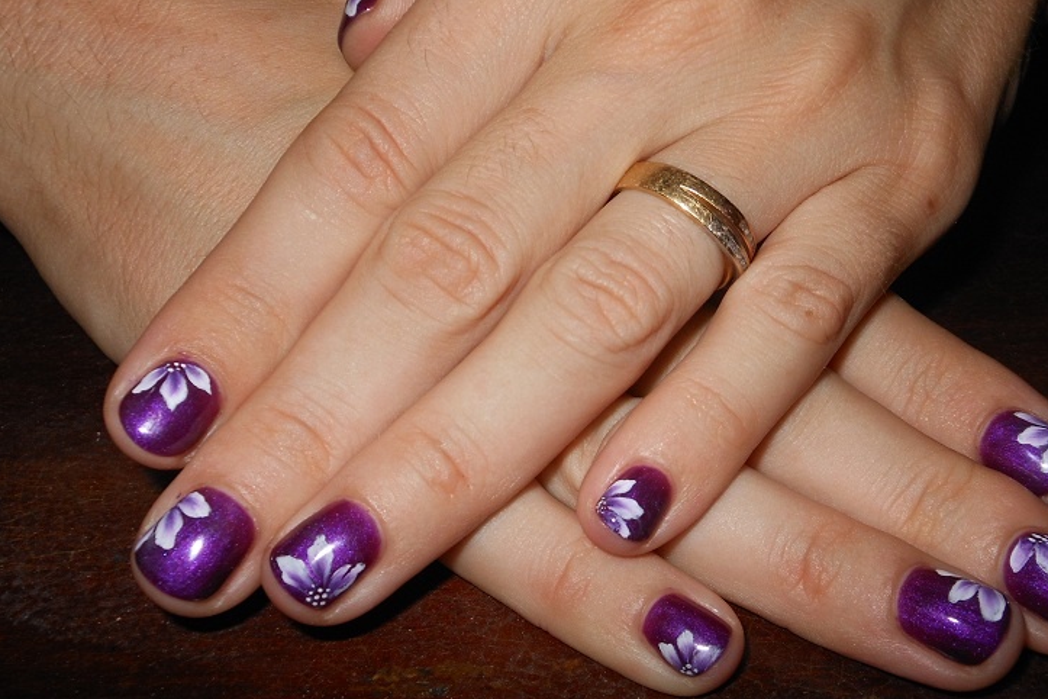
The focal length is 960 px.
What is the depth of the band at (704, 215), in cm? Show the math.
Edges: (629, 167), (754, 258)
Physical size: about 2.0 cm
Size in pixels = sqrt((754 - 629)^2 + (258 - 167)^2) = 155 px
Depth = focal length * physical size / size in pixels = 960 * 2.0 / 155 = 12.4 cm
